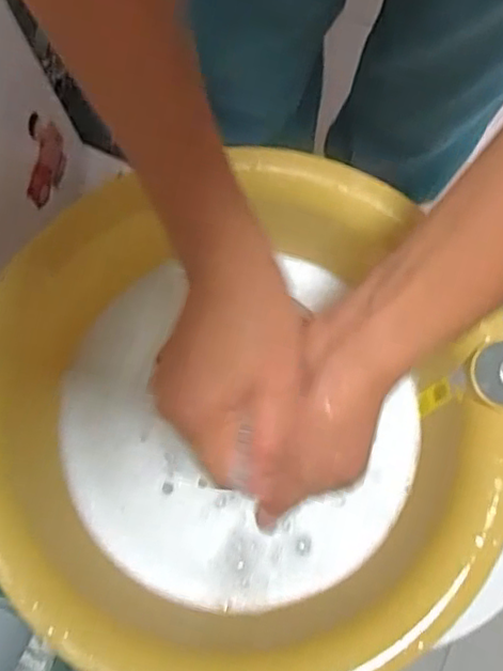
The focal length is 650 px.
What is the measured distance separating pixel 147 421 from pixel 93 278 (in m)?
0.12

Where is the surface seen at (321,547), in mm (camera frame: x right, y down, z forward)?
(54, 161, 493)

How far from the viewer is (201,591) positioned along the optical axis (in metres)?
0.49

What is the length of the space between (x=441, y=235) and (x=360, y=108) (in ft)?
1.59

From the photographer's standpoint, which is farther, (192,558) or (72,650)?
(192,558)

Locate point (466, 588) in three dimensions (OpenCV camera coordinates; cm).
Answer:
(13.9, 16.3, 41.5)

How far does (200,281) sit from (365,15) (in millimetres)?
445

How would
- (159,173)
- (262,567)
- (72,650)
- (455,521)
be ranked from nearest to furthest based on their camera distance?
(159,173) < (72,650) < (455,521) < (262,567)

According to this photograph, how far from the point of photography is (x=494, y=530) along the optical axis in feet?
1.39

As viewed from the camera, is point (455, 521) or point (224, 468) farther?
point (455, 521)

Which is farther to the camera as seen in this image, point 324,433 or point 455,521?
point 455,521

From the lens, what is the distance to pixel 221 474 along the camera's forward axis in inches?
11.82

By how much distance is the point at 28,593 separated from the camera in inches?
16.00

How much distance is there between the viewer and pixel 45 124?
542mm

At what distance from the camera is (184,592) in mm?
491

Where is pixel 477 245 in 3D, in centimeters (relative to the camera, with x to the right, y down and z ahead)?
(9.6, -3.8, 27.0)

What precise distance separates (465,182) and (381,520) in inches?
11.72

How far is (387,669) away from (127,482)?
0.23 m

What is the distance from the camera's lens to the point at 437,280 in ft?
0.92

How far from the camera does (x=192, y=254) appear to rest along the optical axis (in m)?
0.30

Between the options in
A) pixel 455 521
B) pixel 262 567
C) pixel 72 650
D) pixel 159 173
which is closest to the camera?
pixel 159 173

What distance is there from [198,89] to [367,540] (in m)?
0.35

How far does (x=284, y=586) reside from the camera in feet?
1.60
